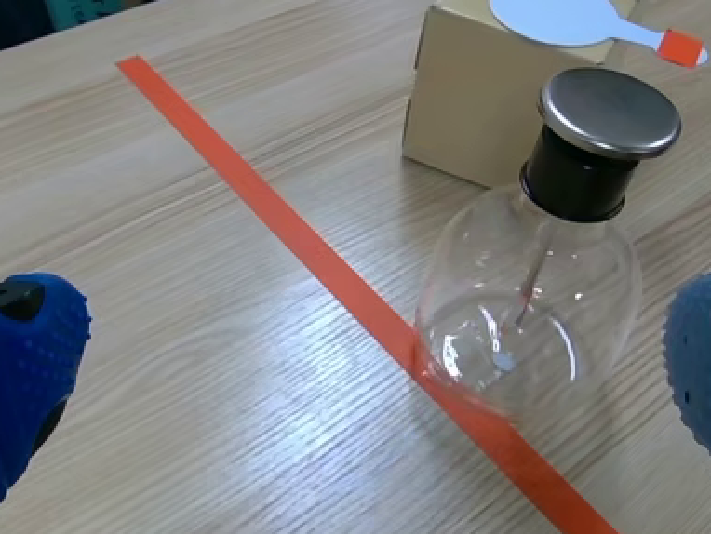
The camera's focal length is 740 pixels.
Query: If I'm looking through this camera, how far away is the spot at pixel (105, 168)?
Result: 17.1 in
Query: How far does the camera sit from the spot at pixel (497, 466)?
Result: 12.9 in
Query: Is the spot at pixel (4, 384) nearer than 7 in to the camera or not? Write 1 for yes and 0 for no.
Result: 1
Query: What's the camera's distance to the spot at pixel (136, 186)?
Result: 16.7 in
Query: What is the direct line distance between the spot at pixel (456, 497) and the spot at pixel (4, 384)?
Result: 10.2 in
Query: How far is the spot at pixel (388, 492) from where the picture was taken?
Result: 12.4 in
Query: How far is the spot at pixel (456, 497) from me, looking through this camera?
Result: 12.4 in
